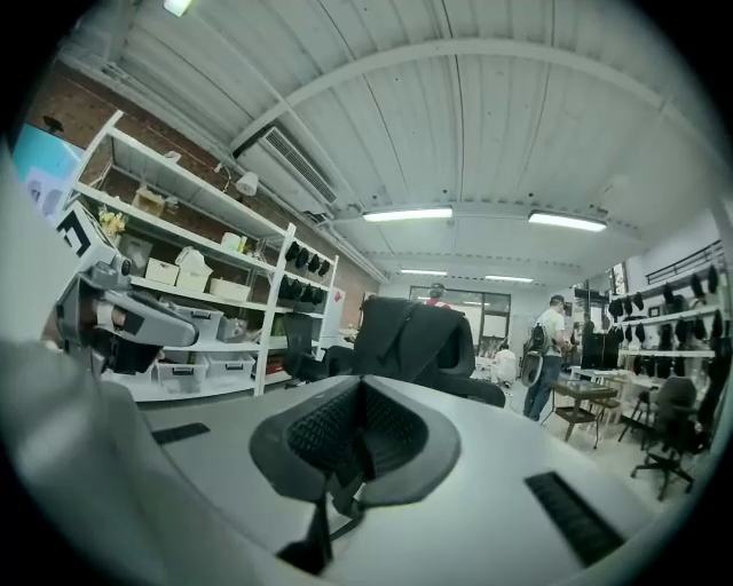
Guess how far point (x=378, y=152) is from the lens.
around 168.8 cm
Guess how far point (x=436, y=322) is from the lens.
around 36.7 cm
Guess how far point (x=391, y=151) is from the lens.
around 164.9 cm
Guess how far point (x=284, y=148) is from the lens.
around 148.4 cm
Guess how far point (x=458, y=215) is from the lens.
around 219.3 cm
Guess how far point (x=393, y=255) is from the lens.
around 467.3 cm
